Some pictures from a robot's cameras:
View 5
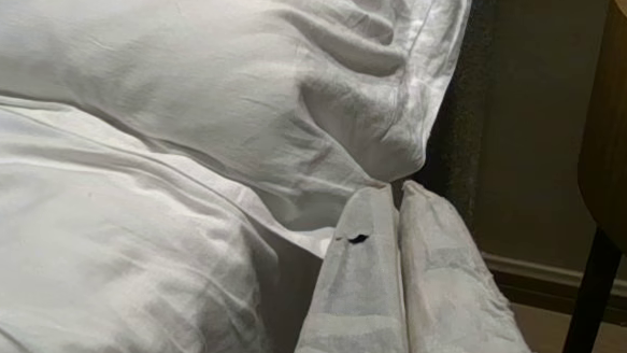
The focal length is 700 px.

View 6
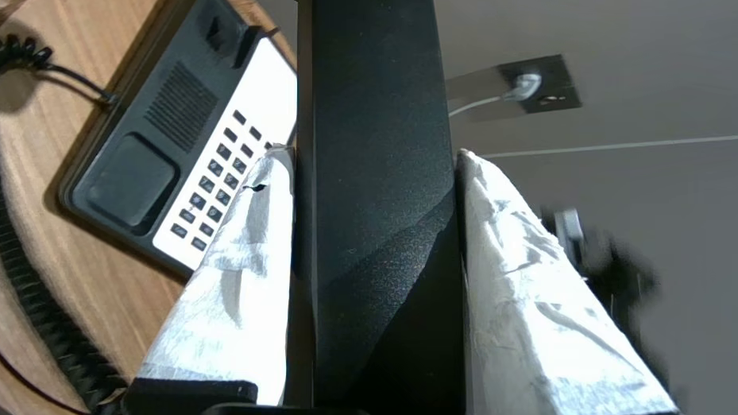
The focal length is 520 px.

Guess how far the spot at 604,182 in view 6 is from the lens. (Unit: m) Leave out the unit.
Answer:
1.001
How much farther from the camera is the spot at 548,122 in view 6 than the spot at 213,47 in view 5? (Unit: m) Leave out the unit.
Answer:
0.547
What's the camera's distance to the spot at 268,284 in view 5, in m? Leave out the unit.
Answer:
0.381
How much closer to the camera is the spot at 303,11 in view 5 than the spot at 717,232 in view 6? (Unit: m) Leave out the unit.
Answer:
0.482
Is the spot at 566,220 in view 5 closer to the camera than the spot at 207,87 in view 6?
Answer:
no
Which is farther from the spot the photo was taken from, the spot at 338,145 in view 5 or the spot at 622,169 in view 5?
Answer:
spot at 622,169 in view 5
